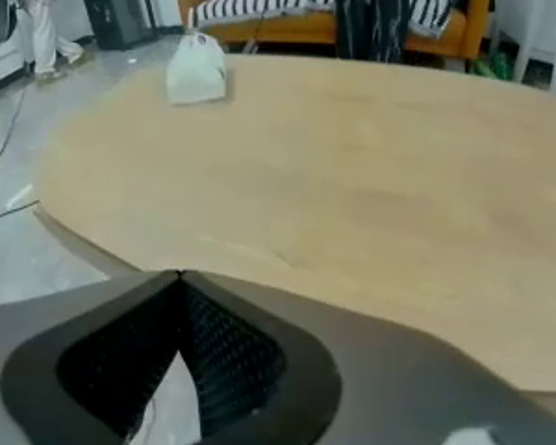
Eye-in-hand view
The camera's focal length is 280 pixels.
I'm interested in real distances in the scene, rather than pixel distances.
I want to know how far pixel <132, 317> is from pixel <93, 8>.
10 ft.
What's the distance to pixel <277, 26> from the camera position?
4 ft.
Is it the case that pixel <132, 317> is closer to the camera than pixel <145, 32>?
Yes.
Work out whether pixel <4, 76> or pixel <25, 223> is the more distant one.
Pixel <4, 76>.
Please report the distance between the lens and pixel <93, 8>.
5 ft.
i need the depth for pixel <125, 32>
6 ft.
